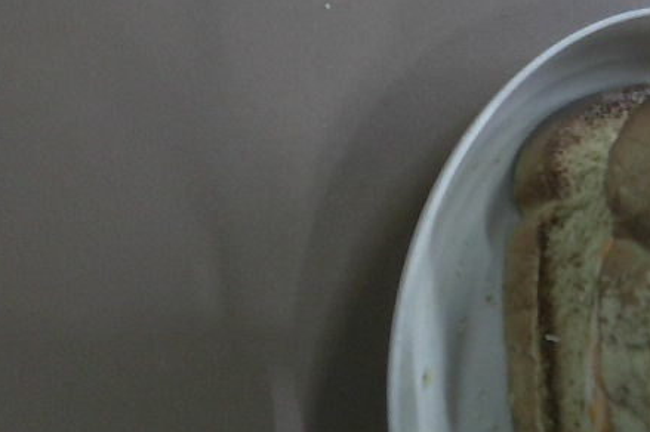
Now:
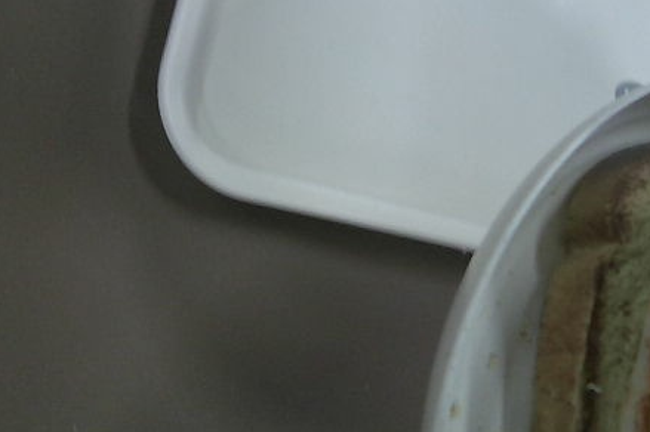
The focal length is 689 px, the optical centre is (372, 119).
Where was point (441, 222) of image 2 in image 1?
out of view
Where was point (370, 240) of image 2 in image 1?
out of view
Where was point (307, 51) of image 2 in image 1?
out of view
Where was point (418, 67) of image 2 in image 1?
out of view
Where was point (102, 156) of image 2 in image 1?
out of view
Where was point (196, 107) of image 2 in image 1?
out of view
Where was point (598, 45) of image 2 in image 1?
out of view
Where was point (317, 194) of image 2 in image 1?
out of view
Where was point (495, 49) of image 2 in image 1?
out of view
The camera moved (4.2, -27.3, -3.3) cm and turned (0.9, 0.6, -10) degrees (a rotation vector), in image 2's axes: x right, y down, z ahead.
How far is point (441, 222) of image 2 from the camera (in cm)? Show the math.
In image 1: out of view, so can't triangulate
Estimated depth ≈ 26.4 cm
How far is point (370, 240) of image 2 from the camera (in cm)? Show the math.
In image 1: out of view, so can't triangulate
Estimated depth ≈ 25.6 cm
